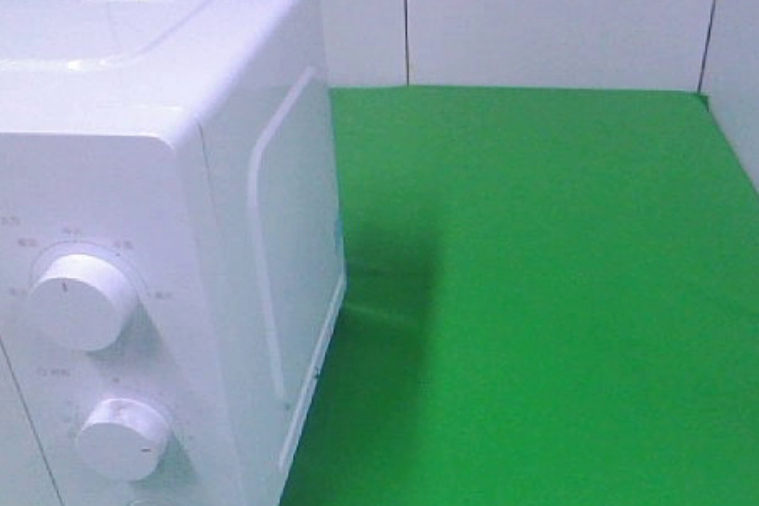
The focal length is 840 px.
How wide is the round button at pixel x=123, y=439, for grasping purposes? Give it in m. 0.034m
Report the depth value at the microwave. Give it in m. 0.332m
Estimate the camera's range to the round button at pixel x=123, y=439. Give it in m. 0.368m
